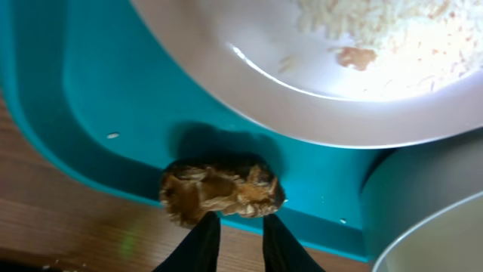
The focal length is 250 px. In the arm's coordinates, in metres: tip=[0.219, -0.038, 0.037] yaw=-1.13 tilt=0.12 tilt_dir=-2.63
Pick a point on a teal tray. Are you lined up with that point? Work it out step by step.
Teal tray: at (94, 83)
Spot straight below the gripper: (240, 172)
Offset right in the picture ≈ -0.066 m
Offset up in the picture ≈ 0.040 m
Picture right, in the arm's axes = (cos(yaw), sin(yaw)) = (cos(-1.13), sin(-1.13)) = (0.427, -0.904)
Picture up, in the arm's axes = (-sin(yaw), cos(yaw)) = (0.904, 0.427)
Move = offset right × picture right + offset up × picture up = -0.066 × (0.427, -0.904) + 0.040 × (0.904, 0.427) = (0.008, 0.077) m
New position = tip + move = (0.219, -0.038) + (0.008, 0.077) = (0.227, 0.039) m
Distance to move = √(0.008² + 0.077²) = 0.077 m
Lined up (within 0.02 m)? 0.077 ≥ 0.02, so no
